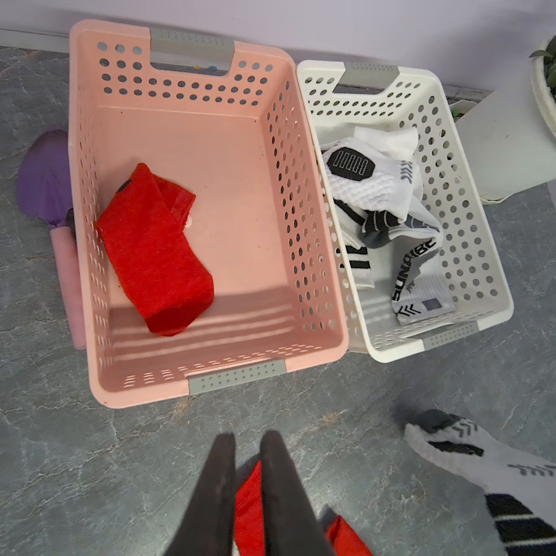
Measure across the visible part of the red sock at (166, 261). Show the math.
Real span ≈ 14.5 cm
Edges: (131, 177), (192, 321)
Span in pixels = √((192 - 131)² + (321 - 177)²) = 156 px
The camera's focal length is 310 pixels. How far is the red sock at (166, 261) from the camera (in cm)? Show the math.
Distance from the camera = focal length × real span / span in pixels = 310 × 14.5 / 156 = 28.8 cm
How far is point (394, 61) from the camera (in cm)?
48.1
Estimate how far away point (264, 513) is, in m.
0.074
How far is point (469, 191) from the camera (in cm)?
37.3
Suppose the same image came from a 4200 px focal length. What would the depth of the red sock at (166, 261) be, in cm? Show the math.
Distance from the camera = focal length × real span / span in pixels = 4200 × 14.5 / 156 = 390.4 cm
